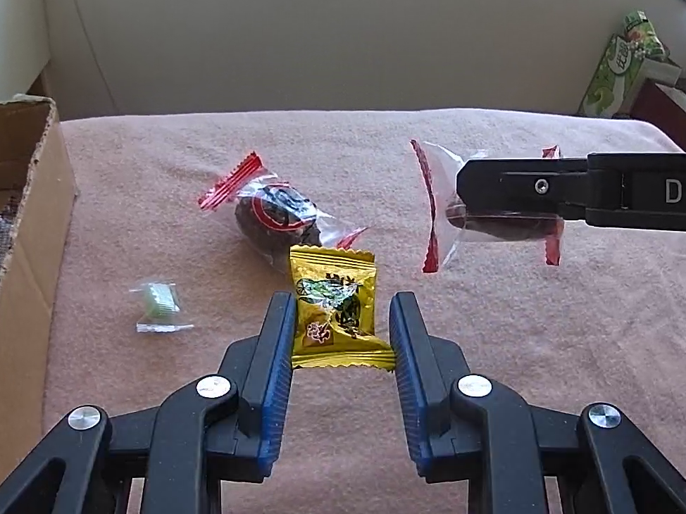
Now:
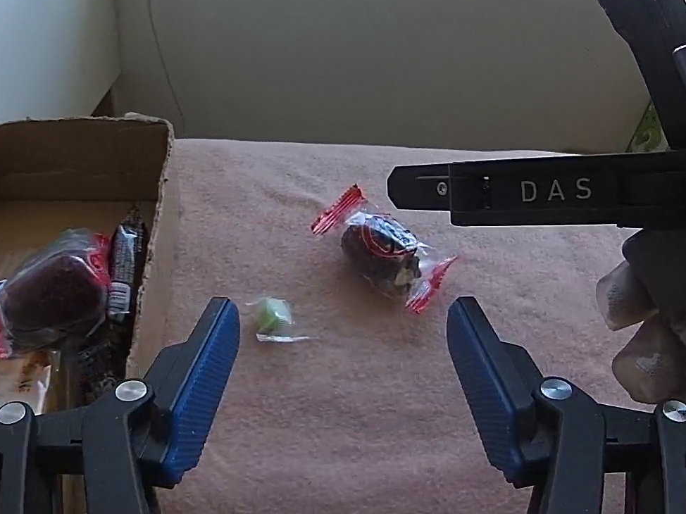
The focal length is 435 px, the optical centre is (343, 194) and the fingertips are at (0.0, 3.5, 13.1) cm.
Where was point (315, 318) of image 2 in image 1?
[207, 303]
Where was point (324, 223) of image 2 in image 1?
[215, 197]
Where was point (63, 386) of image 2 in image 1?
out of view
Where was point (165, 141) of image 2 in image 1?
[44, 120]
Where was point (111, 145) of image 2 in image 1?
[2, 131]
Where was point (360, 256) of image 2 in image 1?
[255, 231]
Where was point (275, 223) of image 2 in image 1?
[170, 200]
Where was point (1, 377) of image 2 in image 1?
out of view
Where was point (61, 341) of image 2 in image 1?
out of view
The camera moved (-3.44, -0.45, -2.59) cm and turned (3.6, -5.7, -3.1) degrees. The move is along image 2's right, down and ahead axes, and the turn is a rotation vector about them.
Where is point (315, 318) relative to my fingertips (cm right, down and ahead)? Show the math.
In image 1: (207, 303)
Lens distortion: too large to triangulate
Estimated depth ≈ 22.7 cm
Right of the camera ≈ -1.5 cm
Down from the camera ≈ 6.7 cm
From the fingertips = (right, down, depth) - fingertips = (-1.5, 6.7, 22.7) - (0.0, 3.5, 13.1) = (-1.5, 3.2, 9.6) cm
Would closing now pinch that exact spot? no
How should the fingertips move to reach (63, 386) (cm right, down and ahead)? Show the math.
In image 1: out of view, so can't triangulate
Estimated depth ≈ 14.0 cm
Right of the camera ≈ -11.6 cm
Down from the camera ≈ 8.0 cm
From the fingertips = (right, down, depth) - fingertips = (-11.6, 8.0, 14.0) - (0.0, 3.5, 13.1) = (-11.6, 4.5, 0.9) cm
Would closing now pinch that exact spot? no
